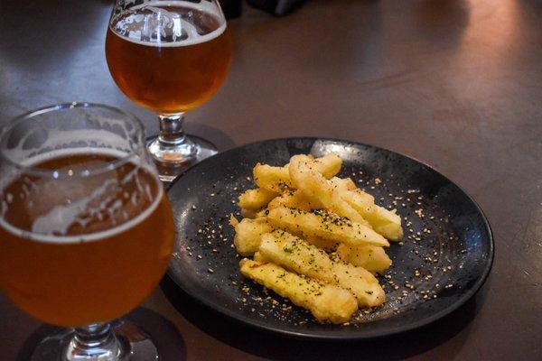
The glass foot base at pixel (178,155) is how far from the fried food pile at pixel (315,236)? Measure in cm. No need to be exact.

21 centimeters.

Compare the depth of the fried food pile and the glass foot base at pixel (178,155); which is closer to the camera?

The fried food pile.

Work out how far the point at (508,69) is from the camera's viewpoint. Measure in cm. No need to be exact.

108 centimeters.

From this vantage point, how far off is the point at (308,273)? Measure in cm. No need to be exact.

70 centimeters.

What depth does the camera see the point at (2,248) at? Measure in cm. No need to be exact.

59 centimeters.

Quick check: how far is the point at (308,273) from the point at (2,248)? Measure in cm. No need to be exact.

20 centimeters.

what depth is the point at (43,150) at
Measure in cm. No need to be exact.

63 centimeters.

